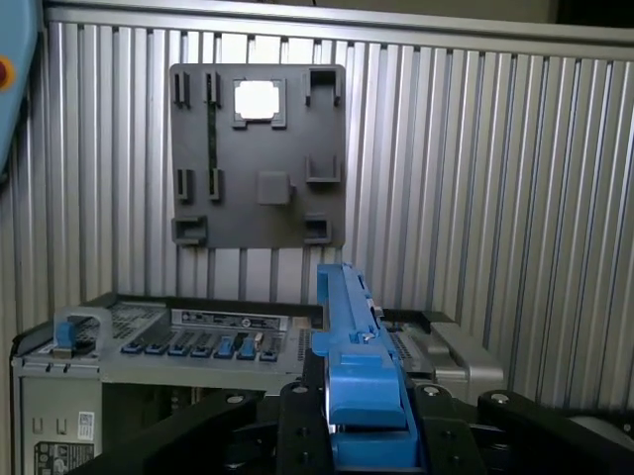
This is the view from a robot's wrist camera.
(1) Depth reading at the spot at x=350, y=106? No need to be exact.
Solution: 0.48 m
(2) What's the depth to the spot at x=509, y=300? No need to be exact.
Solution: 0.50 m
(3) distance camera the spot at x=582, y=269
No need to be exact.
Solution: 0.50 m
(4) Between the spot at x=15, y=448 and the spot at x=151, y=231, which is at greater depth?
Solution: the spot at x=151, y=231
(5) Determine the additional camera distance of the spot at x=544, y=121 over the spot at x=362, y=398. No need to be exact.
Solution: 0.38 m
